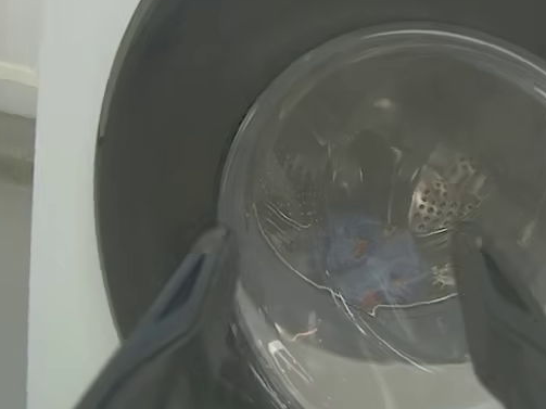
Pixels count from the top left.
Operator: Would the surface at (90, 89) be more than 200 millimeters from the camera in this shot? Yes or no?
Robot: Yes.
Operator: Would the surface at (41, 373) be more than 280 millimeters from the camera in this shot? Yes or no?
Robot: Yes.
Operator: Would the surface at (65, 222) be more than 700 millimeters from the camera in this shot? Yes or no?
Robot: No.
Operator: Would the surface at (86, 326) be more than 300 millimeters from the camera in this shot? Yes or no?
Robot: Yes.
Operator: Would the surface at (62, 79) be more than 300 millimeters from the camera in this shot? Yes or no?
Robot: Yes.
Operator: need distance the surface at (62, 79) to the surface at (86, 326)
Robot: Approx. 8.4 inches.
